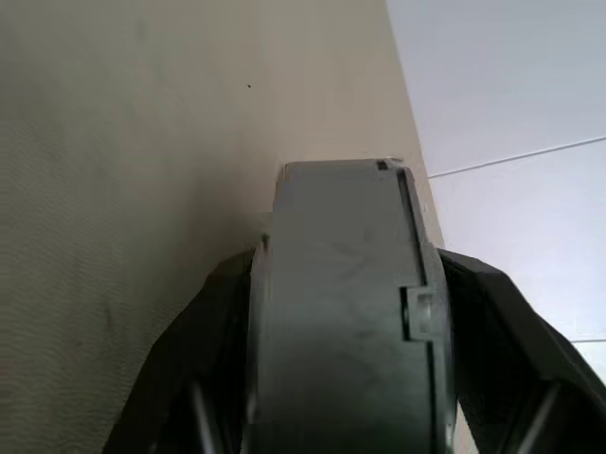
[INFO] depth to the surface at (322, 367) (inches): 2.4
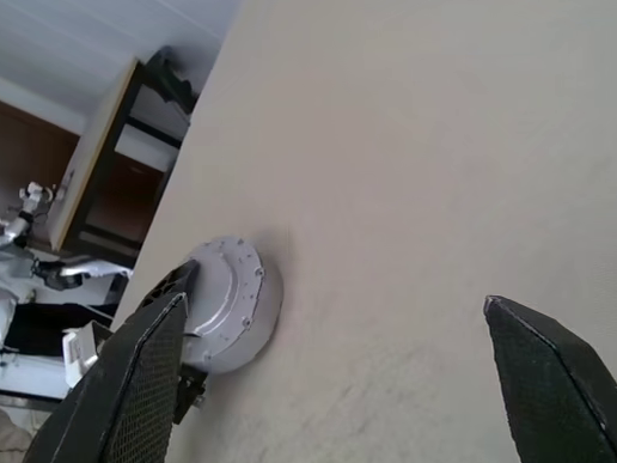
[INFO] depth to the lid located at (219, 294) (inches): 11.5
